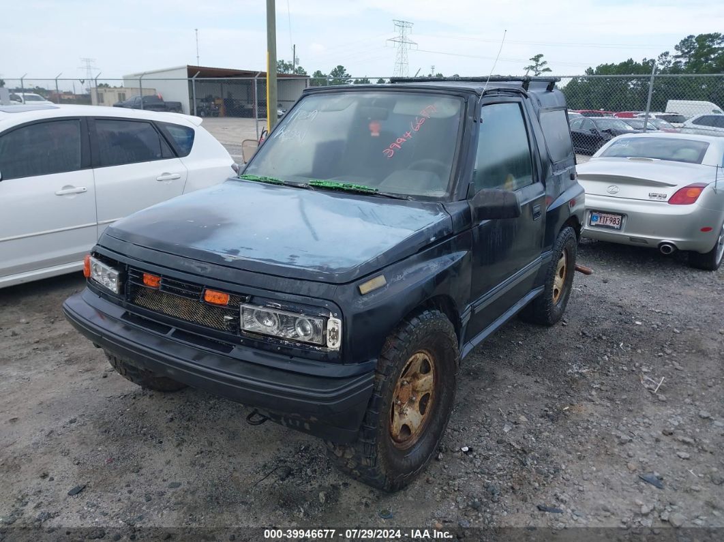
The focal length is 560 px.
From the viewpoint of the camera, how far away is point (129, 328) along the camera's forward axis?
2.65 metres

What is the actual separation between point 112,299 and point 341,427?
4.55 ft

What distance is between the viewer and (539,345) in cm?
460

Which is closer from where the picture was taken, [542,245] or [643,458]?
[643,458]

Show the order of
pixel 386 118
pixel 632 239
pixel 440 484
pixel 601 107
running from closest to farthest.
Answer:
pixel 440 484, pixel 386 118, pixel 632 239, pixel 601 107

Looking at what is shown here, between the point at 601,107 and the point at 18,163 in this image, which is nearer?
the point at 18,163

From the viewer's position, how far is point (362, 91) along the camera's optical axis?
3672mm

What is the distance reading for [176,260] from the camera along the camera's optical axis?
249 centimetres

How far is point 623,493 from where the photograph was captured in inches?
112

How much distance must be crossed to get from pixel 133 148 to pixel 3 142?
44.9 inches

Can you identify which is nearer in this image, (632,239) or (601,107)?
(632,239)

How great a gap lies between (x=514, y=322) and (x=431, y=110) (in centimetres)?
242

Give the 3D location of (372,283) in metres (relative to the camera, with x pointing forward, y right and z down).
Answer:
(2.32, 0.04, 0.05)

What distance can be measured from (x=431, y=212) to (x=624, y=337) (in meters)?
2.82

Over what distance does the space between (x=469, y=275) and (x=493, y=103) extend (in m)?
1.26

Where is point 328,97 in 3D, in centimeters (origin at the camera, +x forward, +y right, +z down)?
(384, -23, -120)

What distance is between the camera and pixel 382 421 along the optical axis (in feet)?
7.99

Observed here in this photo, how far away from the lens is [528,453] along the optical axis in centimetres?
314

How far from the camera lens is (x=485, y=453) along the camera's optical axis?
3.12 meters

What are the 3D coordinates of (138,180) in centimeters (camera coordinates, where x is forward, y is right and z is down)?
(545, -219, -89)

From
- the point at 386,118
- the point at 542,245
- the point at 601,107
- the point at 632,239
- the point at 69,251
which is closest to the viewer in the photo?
the point at 386,118

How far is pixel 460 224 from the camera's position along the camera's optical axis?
294cm

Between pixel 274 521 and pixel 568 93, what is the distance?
1751 cm
